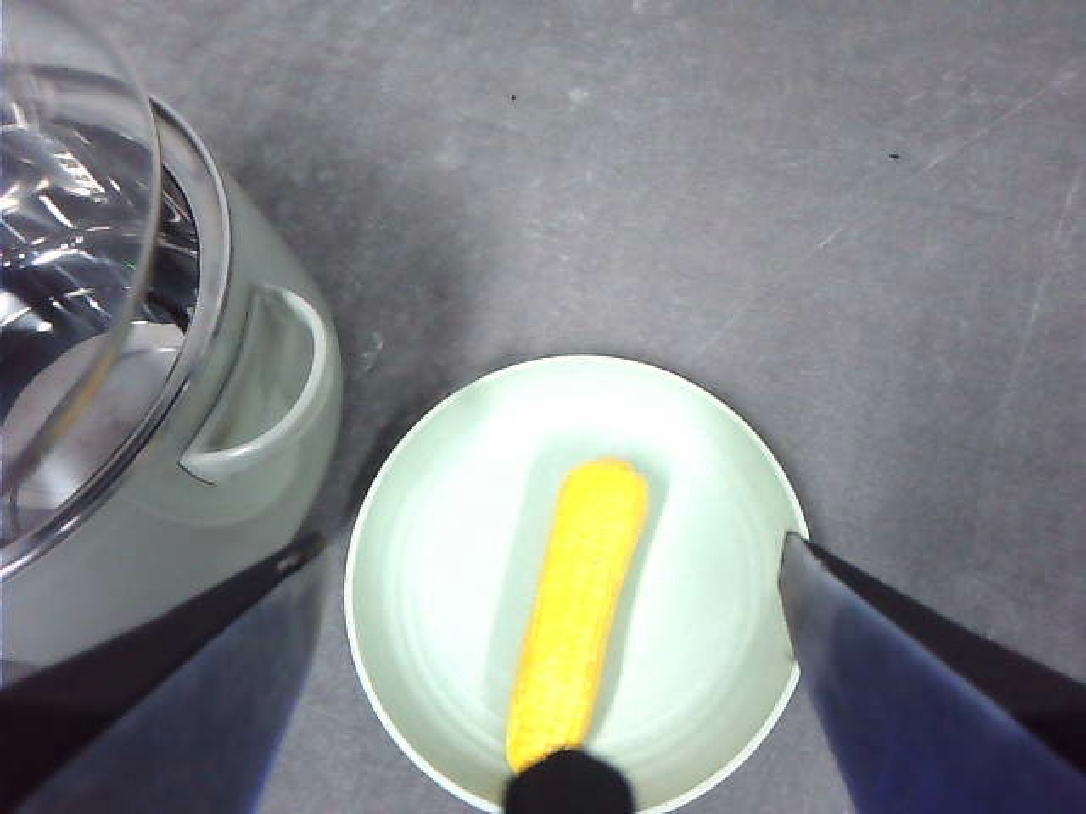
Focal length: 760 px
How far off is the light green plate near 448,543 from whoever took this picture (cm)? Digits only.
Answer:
35.9
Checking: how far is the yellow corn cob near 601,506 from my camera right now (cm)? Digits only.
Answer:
32.2
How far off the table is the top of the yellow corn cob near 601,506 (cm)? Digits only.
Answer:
4.2
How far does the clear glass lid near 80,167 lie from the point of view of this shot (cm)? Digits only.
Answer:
34.3
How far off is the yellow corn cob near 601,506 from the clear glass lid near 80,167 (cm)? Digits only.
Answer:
27.6
